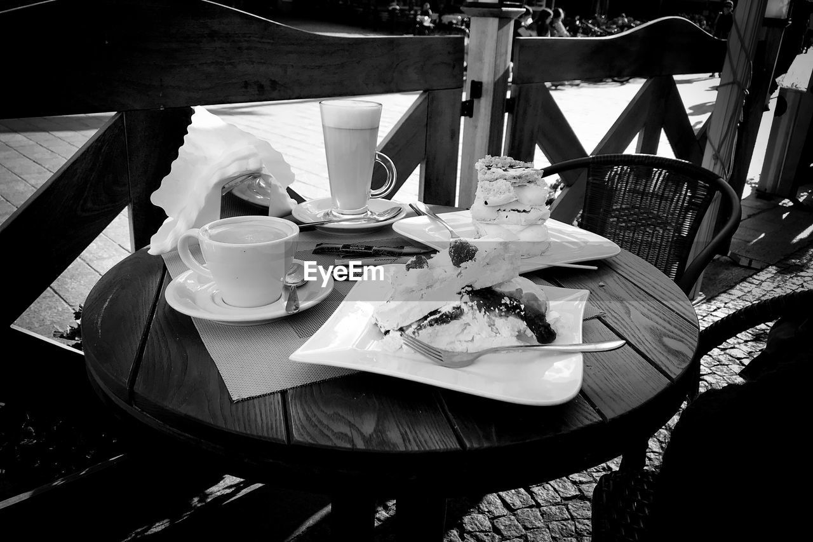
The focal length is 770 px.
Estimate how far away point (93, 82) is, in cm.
111.8
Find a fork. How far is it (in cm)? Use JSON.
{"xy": [474, 356], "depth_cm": 65.9}
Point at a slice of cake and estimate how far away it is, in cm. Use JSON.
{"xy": [466, 300], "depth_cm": 70.0}
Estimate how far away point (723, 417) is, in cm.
53.7
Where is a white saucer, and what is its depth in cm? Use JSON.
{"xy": [216, 310], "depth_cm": 75.0}
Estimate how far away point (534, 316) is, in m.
0.69
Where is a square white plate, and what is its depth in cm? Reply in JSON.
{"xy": [476, 377], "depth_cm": 63.8}
